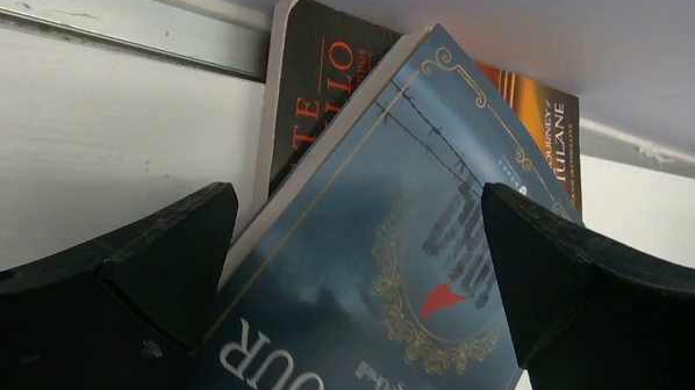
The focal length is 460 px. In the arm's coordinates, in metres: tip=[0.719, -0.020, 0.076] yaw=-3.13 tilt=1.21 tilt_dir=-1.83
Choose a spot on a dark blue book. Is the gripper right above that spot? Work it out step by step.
Dark blue book: at (363, 307)
Where the gripper would land: (354, 192)
Gap right in the image ≈ 0.007 m
Gap up in the image ≈ -0.037 m
Image right, in the arm's axes = (cos(yaw), sin(yaw)) = (cos(-3.13), sin(-3.13)) = (-1.000, -0.012)
Image up, in the arm's axes = (-sin(yaw), cos(yaw)) = (0.012, -1.000)
Move = gap right · image right + gap up · image up = 0.007 · (-1.000, -0.012) + (-0.037) · (0.012, -1.000) = (-0.007, 0.037) m
Goal = tip + move = (0.719, -0.020) + (-0.007, 0.037) = (0.712, 0.017) m
Distance to move = √((-0.007)² + 0.037²) = 0.038 m
Lined up (within 0.02 m)? 0.038 ≥ 0.02, so no
